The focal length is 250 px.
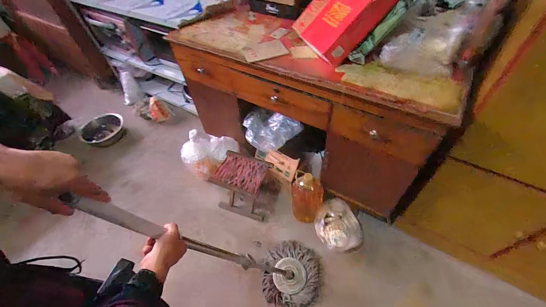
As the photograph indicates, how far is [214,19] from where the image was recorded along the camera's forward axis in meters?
1.270

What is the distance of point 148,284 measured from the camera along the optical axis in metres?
0.449

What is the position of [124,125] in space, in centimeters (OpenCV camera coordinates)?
(-120.8, -23.0, 200.0)

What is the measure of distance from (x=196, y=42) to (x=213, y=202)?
2.991 ft

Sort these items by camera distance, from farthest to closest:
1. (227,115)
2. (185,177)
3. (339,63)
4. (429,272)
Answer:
(185,177) > (227,115) > (429,272) > (339,63)

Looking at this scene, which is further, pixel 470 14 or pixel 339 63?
pixel 339 63

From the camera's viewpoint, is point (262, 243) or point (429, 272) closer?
point (429, 272)

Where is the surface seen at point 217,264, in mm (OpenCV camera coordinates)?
(-266, 532, 1179)

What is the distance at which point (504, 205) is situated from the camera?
866mm

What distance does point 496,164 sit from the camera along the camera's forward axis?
32.21 inches

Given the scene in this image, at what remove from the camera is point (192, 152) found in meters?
1.469

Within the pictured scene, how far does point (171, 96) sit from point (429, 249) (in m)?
2.066

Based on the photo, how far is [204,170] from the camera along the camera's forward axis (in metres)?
1.528

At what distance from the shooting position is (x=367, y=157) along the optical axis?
1016 millimetres

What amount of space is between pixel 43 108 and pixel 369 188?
2.332 meters

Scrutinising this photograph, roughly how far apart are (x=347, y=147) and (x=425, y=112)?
348mm

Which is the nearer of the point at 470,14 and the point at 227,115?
the point at 470,14

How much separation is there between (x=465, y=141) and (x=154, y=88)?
2.152 meters

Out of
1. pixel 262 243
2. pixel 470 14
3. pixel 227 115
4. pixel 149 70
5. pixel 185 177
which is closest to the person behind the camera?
pixel 470 14

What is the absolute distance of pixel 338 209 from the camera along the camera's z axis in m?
1.288

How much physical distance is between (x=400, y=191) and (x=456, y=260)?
40.9 cm

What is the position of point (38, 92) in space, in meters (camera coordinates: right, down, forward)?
(-1.723, -0.448, 1.803)

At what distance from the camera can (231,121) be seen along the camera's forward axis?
1488 millimetres
